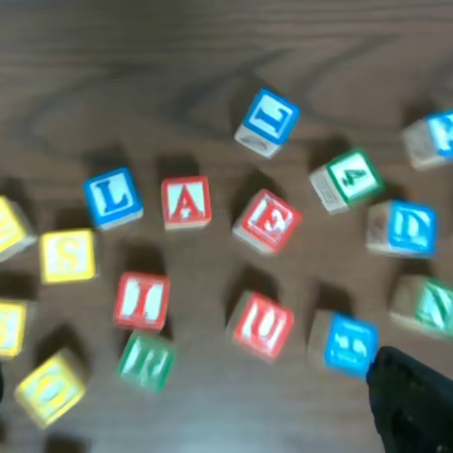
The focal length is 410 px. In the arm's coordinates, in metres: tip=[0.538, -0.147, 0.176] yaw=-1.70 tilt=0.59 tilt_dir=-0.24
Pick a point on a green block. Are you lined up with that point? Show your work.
Green block: at (149, 354)
Spot straight below the gripper: (161, 315)
Offset right in the picture ≈ -0.007 m
Offset up in the picture ≈ -0.024 m
Picture right, in the arm's axes = (cos(yaw), sin(yaw)) = (cos(-1.70), sin(-1.70)) = (-0.129, -0.992)
Picture up, in the arm's axes = (-sin(yaw), cos(yaw)) = (0.992, -0.129)
Move = offset right × picture right + offset up × picture up = -0.007 × (-0.129, -0.992) + (-0.024) × (0.992, -0.129) = (-0.023, 0.010) m
Goal = tip + move = (0.538, -0.147) + (-0.023, 0.010) = (0.515, -0.137) m
Length of the move = √((-0.023)² + 0.010²) = 0.025 m
Lined up (within 0.02 m)? 0.025 ≥ 0.02, so no
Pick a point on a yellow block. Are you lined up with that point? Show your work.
Yellow block: at (68, 246)
Spot straight below the gripper: (161, 315)
Offset right in the picture ≈ -0.058 m
Offset up in the picture ≈ 0.042 m
Picture right, in the arm's axes = (cos(yaw), sin(yaw)) = (cos(-1.70), sin(-1.70)) = (-0.129, -0.992)
Picture up, in the arm's axes = (-sin(yaw), cos(yaw)) = (0.992, -0.129)
Move = offset right × picture right + offset up × picture up = -0.058 × (-0.129, -0.992) + 0.042 × (0.992, -0.129) = (0.049, 0.052) m
Goal = tip + move = (0.538, -0.147) + (0.049, 0.052) = (0.587, -0.095) m
Length of the move = √(0.049² + 0.052²) = 0.071 m
Lined up (within 0.02 m)? 0.071 ≥ 0.02, so no
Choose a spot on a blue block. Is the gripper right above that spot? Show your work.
Blue block: at (112, 199)
Spot straight below the gripper: (161, 315)
Offset right in the picture ≈ -0.031 m
Offset up in the picture ≈ 0.071 m
Picture right, in the arm's axes = (cos(yaw), sin(yaw)) = (cos(-1.70), sin(-1.70)) = (-0.129, -0.992)
Picture up, in the arm's axes = (-sin(yaw), cos(yaw)) = (0.992, -0.129)
Move = offset right × picture right + offset up × picture up = -0.031 × (-0.129, -0.992) + 0.071 × (0.992, -0.129) = (0.074, 0.022) m
Goal = tip + move = (0.538, -0.147) + (0.074, 0.022) = (0.612, -0.125) m
Length of the move = √(0.074² + 0.022²) = 0.077 m
Lined up (within 0.02 m)? 0.077 ≥ 0.02, so no
